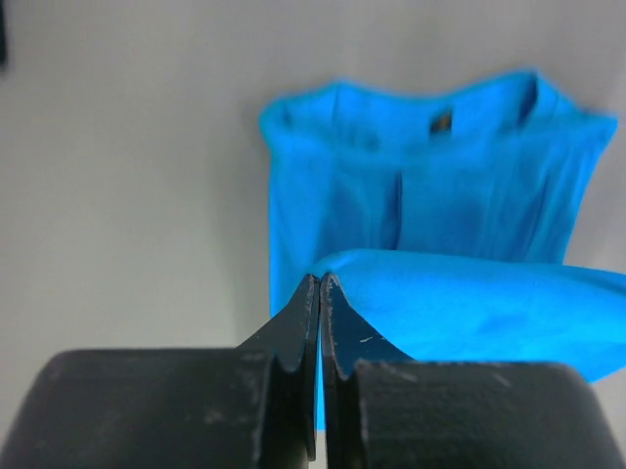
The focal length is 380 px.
Prompt: please estimate depth for the surface at (x=83, y=159)
Use mm. Answer in JSON.
Response: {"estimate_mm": 208}

Prompt: Distance of the surface at (x=99, y=269) from the lens, in mm? Answer in JSON.
Response: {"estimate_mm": 228}

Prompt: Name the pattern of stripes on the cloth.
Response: There are no stripes; it's plain.

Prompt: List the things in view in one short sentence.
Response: A blue, partly folded cloth garment lies on a pale grey surface, with black gripper fingers in front and a dark object at the left edge.

Prompt: Depth estimate for the surface at (x=140, y=249), please. Use mm. Answer in JSON.
Response: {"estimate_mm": 230}

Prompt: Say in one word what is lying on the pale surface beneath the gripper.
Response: Cloth

